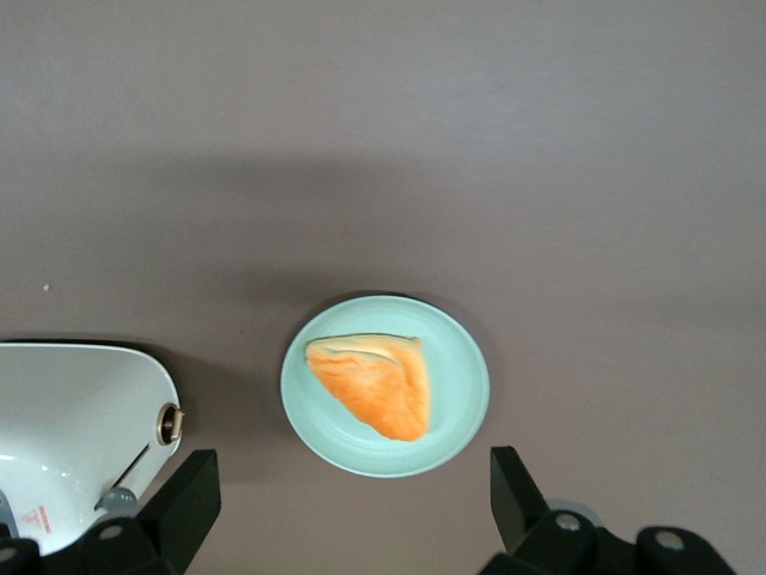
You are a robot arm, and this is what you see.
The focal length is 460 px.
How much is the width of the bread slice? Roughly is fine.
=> 0.10 m
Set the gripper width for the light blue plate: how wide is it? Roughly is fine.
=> 0.20 m
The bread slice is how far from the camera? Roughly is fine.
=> 0.42 m
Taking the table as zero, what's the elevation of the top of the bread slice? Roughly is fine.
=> 0.05 m
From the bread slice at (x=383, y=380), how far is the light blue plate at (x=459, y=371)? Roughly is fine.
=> 0.08 m
